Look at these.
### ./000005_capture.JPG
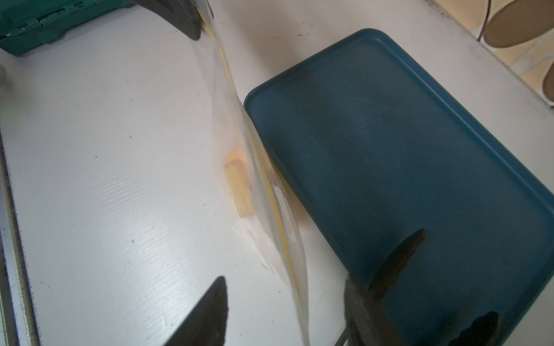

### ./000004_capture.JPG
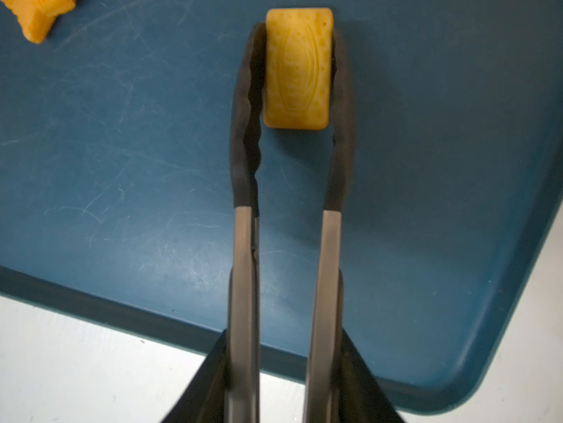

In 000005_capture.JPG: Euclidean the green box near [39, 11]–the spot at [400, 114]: 52 centimetres
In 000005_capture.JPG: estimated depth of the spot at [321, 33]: 35 centimetres
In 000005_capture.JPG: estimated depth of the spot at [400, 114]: 30 centimetres
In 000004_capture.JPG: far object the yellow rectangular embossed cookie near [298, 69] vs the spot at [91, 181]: the spot at [91, 181]
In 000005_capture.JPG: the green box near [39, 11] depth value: 30 centimetres
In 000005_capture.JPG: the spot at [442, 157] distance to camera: 28 centimetres
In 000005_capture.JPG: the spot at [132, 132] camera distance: 29 centimetres
